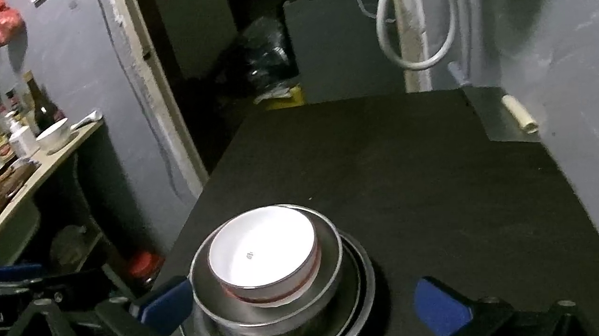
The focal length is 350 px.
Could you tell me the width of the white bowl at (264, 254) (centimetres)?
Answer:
8.3 centimeters
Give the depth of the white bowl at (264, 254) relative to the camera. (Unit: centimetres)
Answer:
26.0 centimeters
